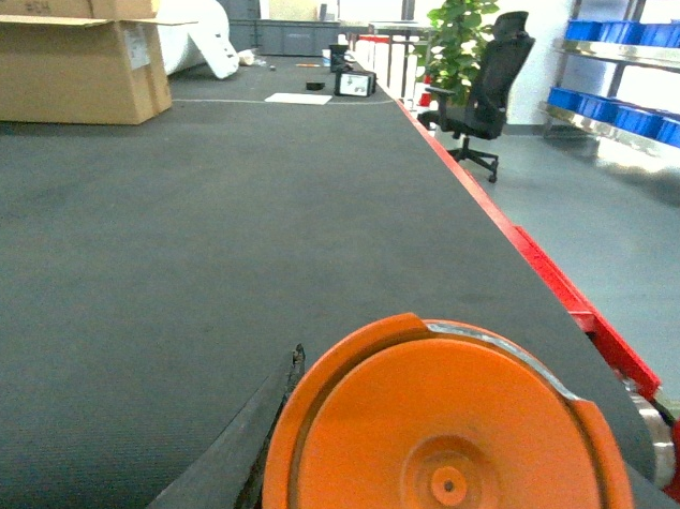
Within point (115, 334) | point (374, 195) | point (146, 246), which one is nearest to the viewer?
point (115, 334)

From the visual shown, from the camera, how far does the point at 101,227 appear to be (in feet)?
2.122

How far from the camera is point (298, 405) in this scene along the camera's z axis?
2.55 inches

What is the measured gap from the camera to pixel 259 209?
28.50 inches

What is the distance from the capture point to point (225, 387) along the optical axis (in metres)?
0.380

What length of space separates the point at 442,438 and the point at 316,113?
1381 mm

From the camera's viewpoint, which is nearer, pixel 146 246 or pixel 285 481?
pixel 285 481

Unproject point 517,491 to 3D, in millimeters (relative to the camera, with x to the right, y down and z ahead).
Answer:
(26, 35, 61)

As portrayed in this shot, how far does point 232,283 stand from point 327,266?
0.402ft

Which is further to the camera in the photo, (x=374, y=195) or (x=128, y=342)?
(x=374, y=195)

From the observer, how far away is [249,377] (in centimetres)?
39.0

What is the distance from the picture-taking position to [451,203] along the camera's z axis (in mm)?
770

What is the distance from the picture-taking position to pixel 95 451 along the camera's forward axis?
32.8cm

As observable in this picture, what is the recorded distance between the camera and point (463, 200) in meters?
0.777

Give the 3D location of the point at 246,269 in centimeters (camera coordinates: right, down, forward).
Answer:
(-11.9, 1.9, 55.1)

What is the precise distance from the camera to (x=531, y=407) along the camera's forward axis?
0.062 meters

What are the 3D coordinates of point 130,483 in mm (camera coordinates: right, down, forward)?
(-156, 171, 317)

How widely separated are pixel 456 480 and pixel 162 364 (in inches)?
15.25

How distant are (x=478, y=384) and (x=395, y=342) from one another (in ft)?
0.046

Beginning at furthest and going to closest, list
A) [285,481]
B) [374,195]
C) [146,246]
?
[374,195]
[146,246]
[285,481]

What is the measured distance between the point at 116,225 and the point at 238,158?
1.205 feet

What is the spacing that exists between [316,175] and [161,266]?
41.0cm

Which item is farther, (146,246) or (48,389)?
(146,246)
